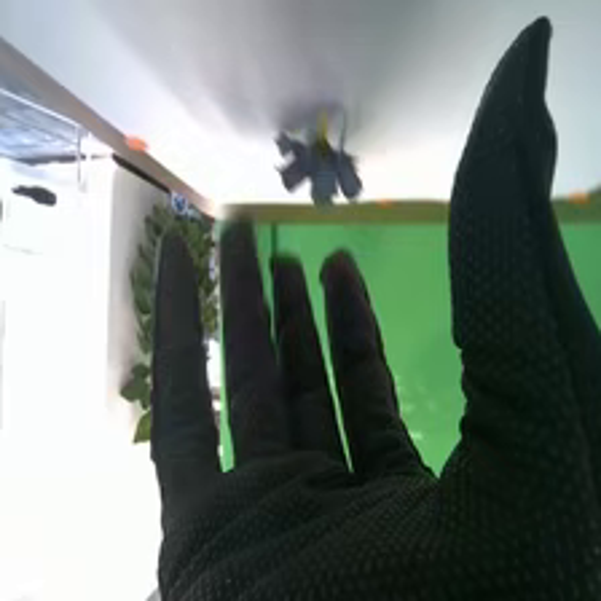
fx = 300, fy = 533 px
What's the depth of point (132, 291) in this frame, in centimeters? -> about 267.0 cm
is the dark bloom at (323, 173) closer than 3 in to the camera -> no
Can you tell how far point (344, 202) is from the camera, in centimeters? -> about 26.0 cm
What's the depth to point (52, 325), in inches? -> about 95.9 in
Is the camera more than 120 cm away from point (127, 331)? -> yes
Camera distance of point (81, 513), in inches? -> about 98.4 in
